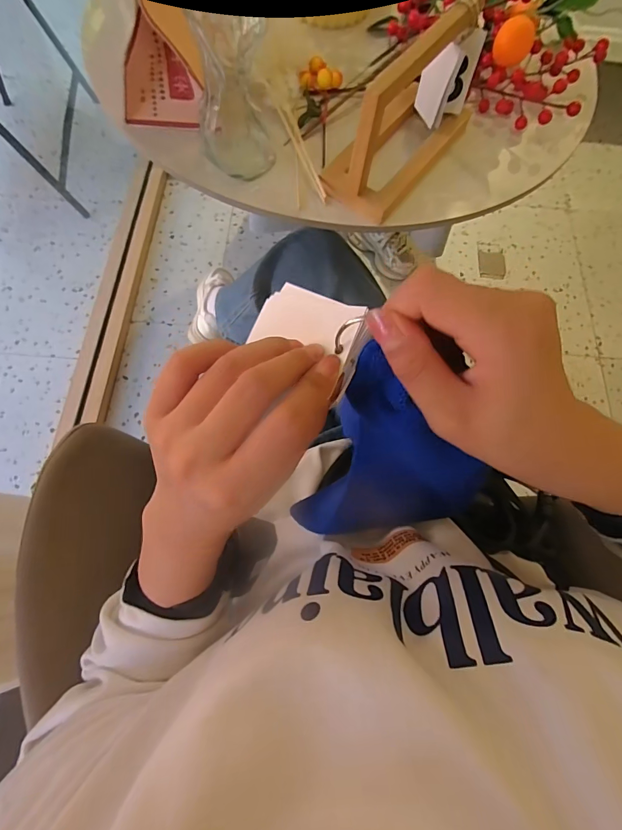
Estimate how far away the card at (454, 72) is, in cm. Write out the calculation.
Opposite edges: (468, 33), (435, 128)
Real size ≈ 11.0 cm
Size in the image = √((468 − 435)² + (128 − 33)²) = 101 px
Focal length ≈ 400 px
Distance from the camera = focal length × real size / size in the image = 400 × 11.0 / 101 = 43.6 cm
